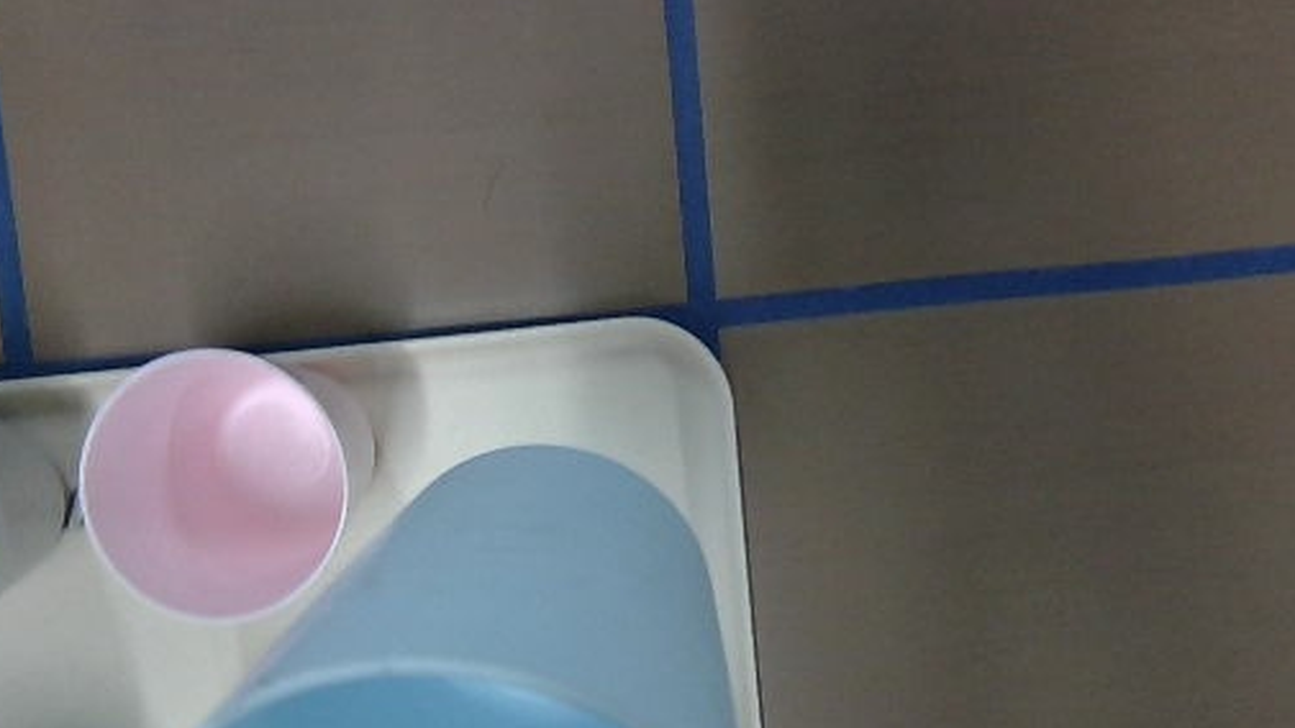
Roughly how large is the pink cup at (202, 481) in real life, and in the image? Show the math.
Real span ≈ 8.9 cm
Opposite edges: (84, 446), (342, 522)
Span in the image = √((342 - 84)² + (522 - 446)²) = 269 px
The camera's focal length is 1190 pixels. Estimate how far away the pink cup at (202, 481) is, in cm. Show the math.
Distance from the camera = focal length · real span / span in the image = 1190 · 8.9 / 269 = 39.4 cm
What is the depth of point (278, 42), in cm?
42.9
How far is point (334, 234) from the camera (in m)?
0.43
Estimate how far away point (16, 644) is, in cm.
43.4
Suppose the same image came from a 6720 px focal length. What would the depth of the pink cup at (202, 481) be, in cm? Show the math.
Distance from the camera = focal length · real span / span in the image = 6720 · 8.9 / 269 = 222.3 cm
